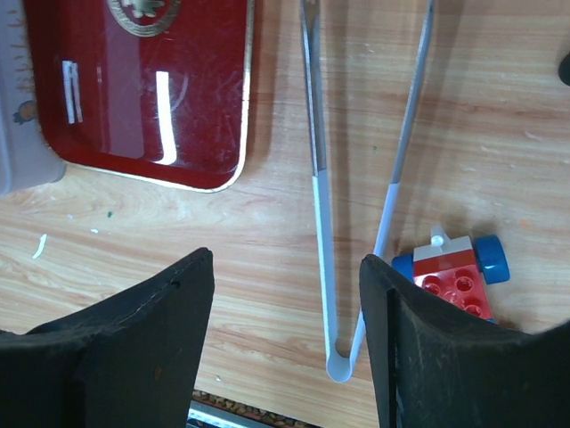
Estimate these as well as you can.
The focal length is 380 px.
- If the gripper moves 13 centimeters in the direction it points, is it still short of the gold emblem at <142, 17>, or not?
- Yes.
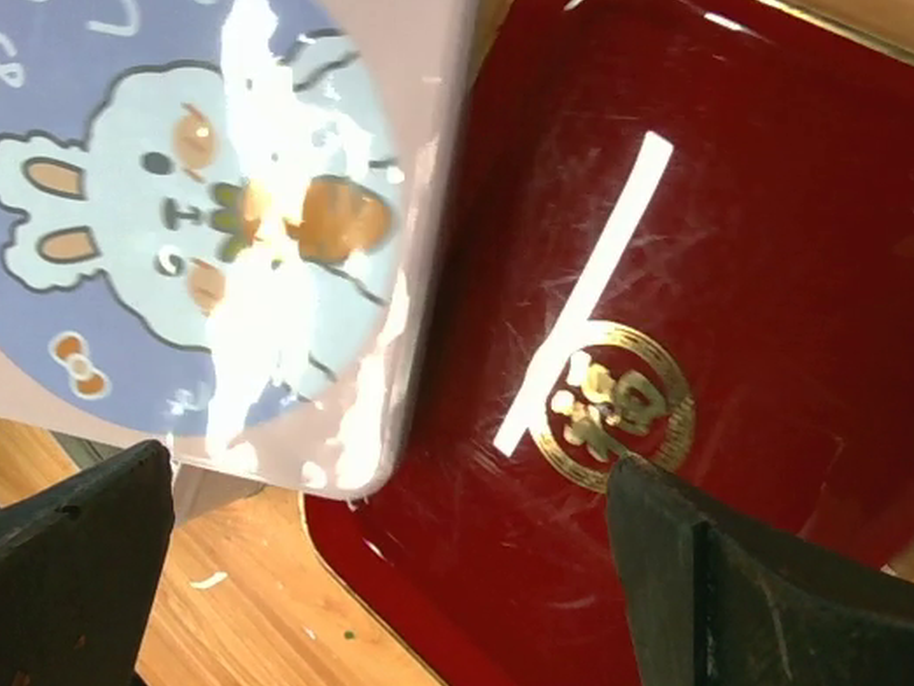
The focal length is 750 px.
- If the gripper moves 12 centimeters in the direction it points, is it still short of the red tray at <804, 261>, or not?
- No.
